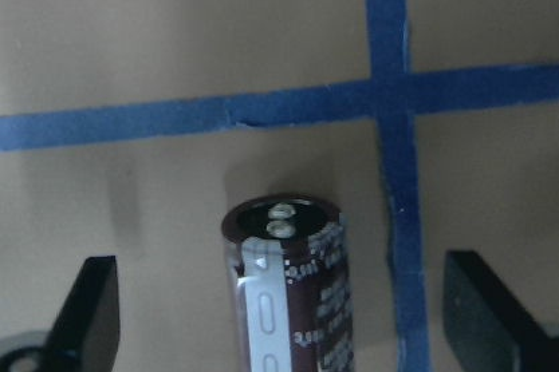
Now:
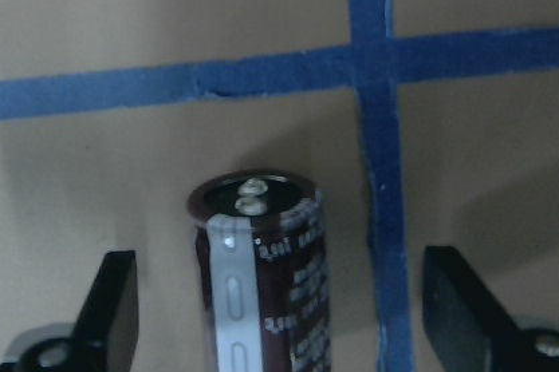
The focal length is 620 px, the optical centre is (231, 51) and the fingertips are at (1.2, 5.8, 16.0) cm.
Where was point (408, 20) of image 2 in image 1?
[424, 57]
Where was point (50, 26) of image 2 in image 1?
[94, 62]
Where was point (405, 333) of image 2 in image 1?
[424, 346]
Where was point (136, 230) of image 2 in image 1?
[172, 250]
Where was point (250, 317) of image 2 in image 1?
[280, 331]
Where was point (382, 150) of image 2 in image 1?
[401, 176]
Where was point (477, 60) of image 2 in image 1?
[489, 93]
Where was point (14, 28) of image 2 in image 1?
[61, 64]
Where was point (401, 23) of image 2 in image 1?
[417, 59]
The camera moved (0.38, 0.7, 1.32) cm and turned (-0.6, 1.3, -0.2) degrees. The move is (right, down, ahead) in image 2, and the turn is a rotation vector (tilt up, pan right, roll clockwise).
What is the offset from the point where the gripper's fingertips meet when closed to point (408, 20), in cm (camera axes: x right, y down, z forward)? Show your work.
Match in image 1: (424, 57)
Lens distortion: small
Corrected for the turn = (424, 57) rotated by (0.6, -1.3, 0.2) degrees = (409, 51)
Disparity in y = 51 - 20 = 31 px
Pixels from centre = 51 - 51 = 0 px
Depth = (focal length * move down - pixels from centre * move ahead) / disparity = (620 * 0.7 - 0 * 1.32) / 31 = (434 - 0) / 31 = 434 / 31 = 14.0 cm
Right of the camera = (x - centre x) * depth / focal length = (408 - 231) * 14.0 / 620 = 4.0 cm
Down from the camera = (y - centre y) * depth / focal length = (20 - 51) * 14.0 / 620 = -0.7 cm
From the fingertips = (right, down, depth) - fingertips = (4.0, -0.7, 14.0) - (1.2, 5.8, 16.0) = (2.8, -6.5, -2.0) cm
Between the fingers? no
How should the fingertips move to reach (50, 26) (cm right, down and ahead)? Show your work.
Match in image 1: (94, 62)
Lens distortion: small
Corrected for the turn = (94, 62) rotated by (0.6, -1.3, 0.2) degrees = (79, 55)
Disparity in x = 79 - 50 = 29 px
Pixels from centre = 79 - 231 = -152 px
Depth = (focal length * move right - pixels from centre * move ahead) / disparity = (620 * 0.38 - (-152) * 1.32) / 29 = (235.6 - (-200.64)) / 29 = 436.24 / 29 = 15.0 cm
Right of the camera = (x - centre x) * depth / focal length = (50 - 231) * 15.0 / 620 = -4.4 cm
Down from the camera = (y - centre y) * depth / focal length = (26 - 51) * 15.0 / 620 = -0.6 cm
From the fingertips = (right, down, depth) - fingertips = (-4.4, -0.6, 15.0) - (1.2, 5.8, 16.0) = (-5.6, -6.4, -1.0) cm
Between the fingers? no
